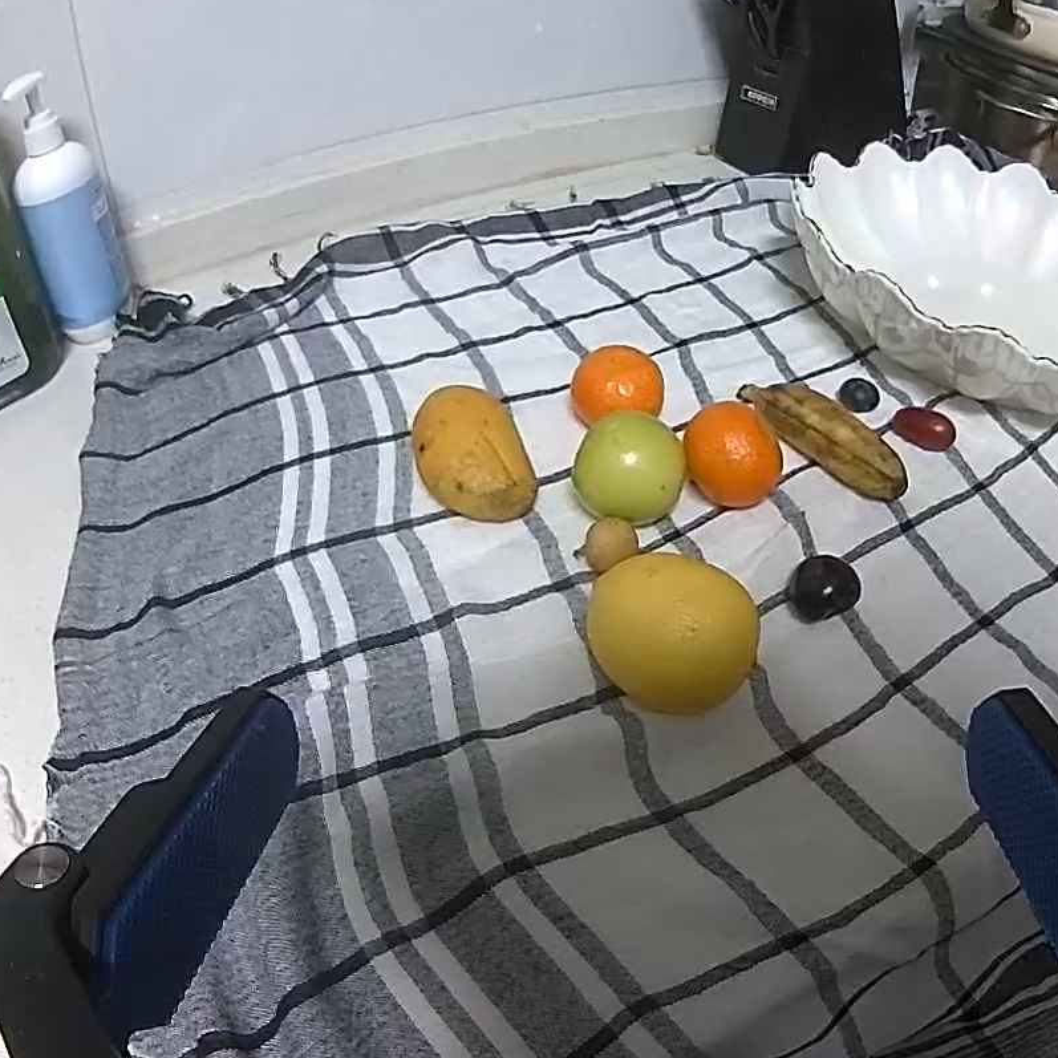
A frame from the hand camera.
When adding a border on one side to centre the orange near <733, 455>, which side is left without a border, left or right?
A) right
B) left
B) left
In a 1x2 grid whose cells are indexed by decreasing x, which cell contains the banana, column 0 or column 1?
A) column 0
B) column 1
A) column 0
